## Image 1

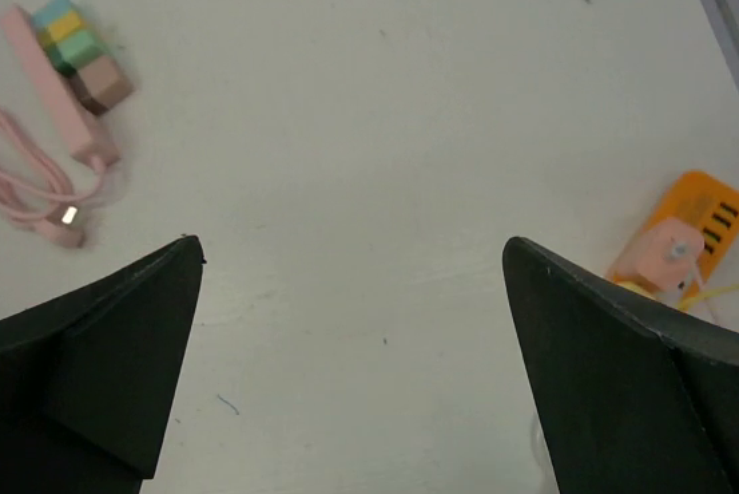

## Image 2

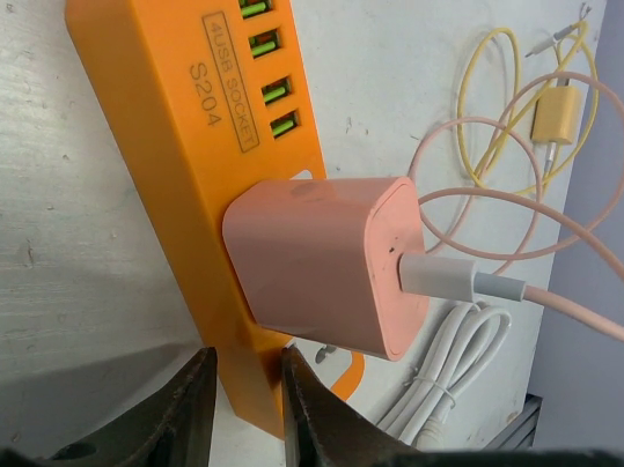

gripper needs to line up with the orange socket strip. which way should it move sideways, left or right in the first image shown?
Right
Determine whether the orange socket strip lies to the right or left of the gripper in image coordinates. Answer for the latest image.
Left
